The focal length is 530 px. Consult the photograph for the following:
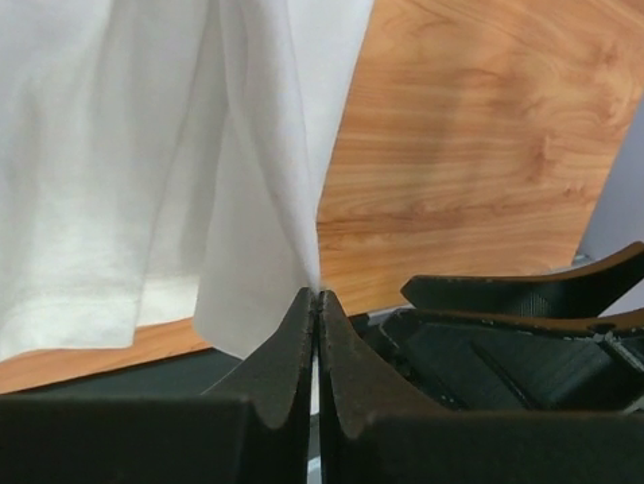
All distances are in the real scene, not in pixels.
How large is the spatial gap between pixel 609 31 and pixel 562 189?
0.14 metres

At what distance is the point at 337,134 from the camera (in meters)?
0.27

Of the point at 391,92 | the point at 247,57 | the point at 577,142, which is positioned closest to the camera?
the point at 247,57

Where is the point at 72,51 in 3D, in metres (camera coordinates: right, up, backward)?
(-0.086, 0.065, -0.177)

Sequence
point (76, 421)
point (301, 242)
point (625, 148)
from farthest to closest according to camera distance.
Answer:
point (625, 148) > point (301, 242) > point (76, 421)

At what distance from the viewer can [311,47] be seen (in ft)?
0.79

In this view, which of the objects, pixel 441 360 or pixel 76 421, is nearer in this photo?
pixel 76 421

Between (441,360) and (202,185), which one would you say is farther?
(202,185)

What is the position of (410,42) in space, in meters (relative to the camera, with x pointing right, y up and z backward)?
(0.047, 0.106, -0.278)

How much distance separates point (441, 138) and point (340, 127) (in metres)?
0.09

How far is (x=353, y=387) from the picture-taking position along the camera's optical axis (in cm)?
8.3

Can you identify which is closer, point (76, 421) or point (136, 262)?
point (76, 421)

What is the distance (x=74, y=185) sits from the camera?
19.6 centimetres

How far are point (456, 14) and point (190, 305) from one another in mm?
213

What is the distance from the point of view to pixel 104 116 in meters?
0.19

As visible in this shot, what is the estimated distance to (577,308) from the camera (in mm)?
257

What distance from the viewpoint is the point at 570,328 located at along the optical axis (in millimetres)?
190

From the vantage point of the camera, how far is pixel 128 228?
0.21 metres

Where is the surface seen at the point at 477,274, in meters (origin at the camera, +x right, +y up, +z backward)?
(0.129, -0.027, -0.436)

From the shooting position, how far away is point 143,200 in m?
0.21

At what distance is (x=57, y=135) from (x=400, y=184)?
198mm

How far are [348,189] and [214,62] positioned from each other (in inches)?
4.36

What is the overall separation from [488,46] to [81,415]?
33.9 centimetres
